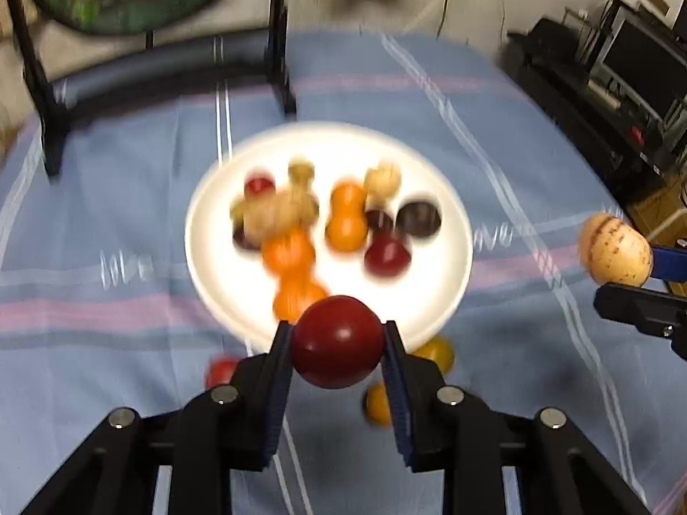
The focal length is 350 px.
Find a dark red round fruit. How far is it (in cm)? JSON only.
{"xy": [336, 340], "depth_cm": 10.1}
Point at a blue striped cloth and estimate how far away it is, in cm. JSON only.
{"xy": [110, 312], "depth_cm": 25.3}
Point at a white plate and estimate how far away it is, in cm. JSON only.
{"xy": [426, 301], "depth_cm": 28.3}
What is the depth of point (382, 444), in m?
0.225
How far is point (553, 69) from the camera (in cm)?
89.2
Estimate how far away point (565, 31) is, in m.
0.863
